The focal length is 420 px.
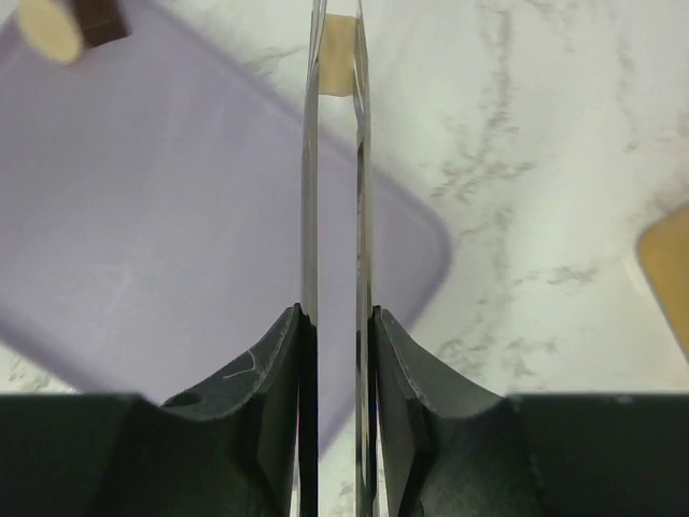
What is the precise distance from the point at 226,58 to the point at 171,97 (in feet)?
0.14

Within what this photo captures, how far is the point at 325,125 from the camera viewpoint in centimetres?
28.0

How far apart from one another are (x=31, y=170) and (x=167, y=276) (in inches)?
4.05

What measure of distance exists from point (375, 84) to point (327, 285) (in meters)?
0.14

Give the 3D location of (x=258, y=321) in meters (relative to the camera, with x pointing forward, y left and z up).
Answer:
(0.274, 0.054, -0.040)

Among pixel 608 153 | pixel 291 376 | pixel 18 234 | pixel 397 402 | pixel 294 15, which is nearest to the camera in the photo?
pixel 397 402

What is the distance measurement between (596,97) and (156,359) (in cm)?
36.0

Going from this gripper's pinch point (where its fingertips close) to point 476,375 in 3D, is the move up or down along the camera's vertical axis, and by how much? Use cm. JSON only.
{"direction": "down", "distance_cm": 6.1}

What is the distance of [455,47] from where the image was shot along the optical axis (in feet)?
0.96

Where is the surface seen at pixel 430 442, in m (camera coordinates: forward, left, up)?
(0.057, -0.012, -0.025)

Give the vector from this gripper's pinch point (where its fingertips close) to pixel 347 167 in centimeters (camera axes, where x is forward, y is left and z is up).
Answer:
(10.9, -0.5, 7.7)

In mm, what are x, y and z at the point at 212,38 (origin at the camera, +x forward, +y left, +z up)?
(271, 84, 143)

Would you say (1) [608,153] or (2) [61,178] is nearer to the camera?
(2) [61,178]

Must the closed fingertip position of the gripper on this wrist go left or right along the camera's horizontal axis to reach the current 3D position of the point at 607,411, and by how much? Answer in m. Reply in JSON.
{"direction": "right", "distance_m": 0.023}

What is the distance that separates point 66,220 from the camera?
0.846ft

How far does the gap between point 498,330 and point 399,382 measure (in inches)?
9.35

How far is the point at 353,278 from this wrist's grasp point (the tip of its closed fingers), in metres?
0.13

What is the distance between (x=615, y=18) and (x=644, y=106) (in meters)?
0.07

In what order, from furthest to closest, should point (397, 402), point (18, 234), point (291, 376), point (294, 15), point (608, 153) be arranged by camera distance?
point (608, 153)
point (294, 15)
point (18, 234)
point (291, 376)
point (397, 402)

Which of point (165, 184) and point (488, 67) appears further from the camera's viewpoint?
point (488, 67)

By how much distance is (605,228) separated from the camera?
0.31 meters

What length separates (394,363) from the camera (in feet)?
0.31

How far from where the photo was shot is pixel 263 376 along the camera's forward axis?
0.09 m

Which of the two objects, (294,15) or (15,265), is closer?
(15,265)

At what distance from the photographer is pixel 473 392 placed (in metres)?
0.08

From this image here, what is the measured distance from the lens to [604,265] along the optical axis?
0.31 meters

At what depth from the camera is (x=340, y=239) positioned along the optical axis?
0.26 meters
